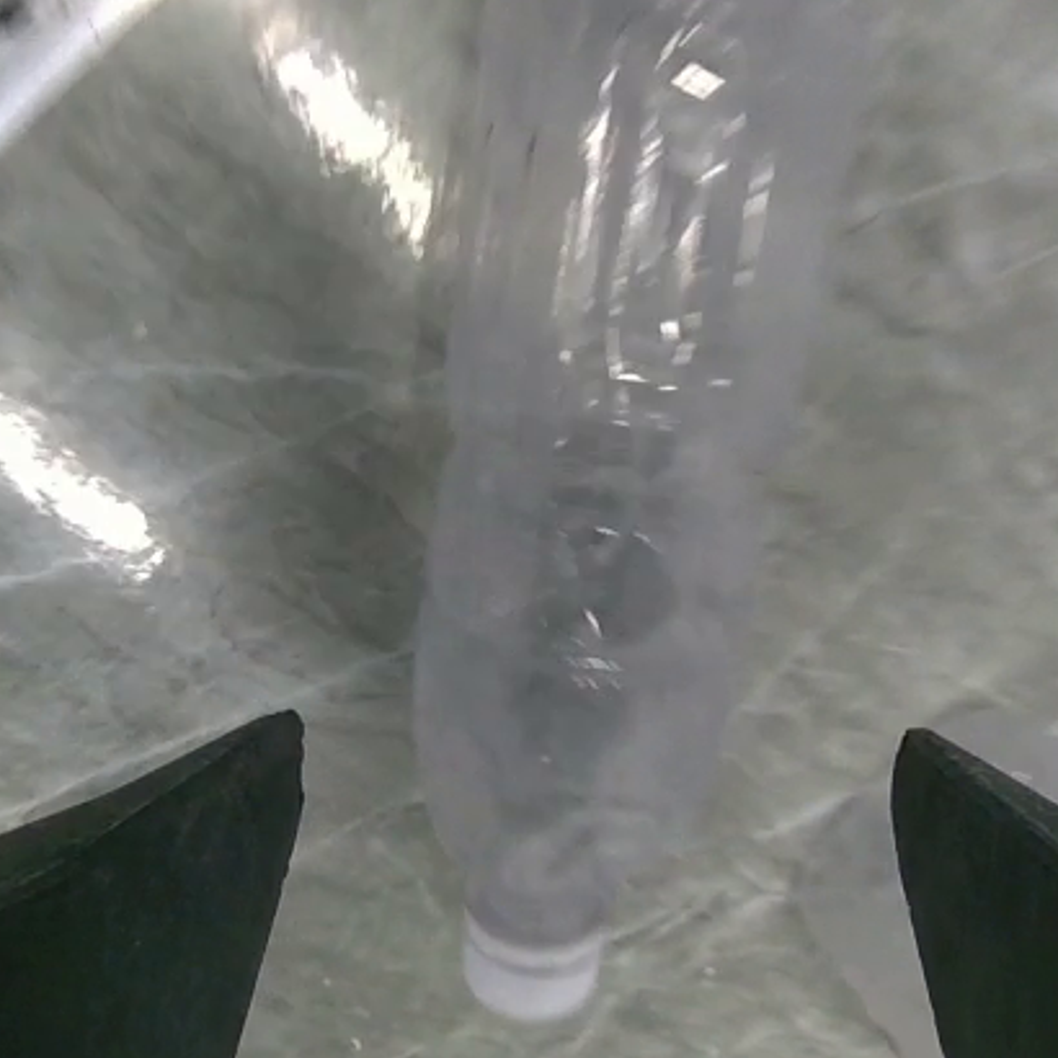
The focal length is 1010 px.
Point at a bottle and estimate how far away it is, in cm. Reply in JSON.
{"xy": [667, 138], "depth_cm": 20.4}
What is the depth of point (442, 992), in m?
0.261
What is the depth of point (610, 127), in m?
0.200
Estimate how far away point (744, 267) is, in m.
0.218
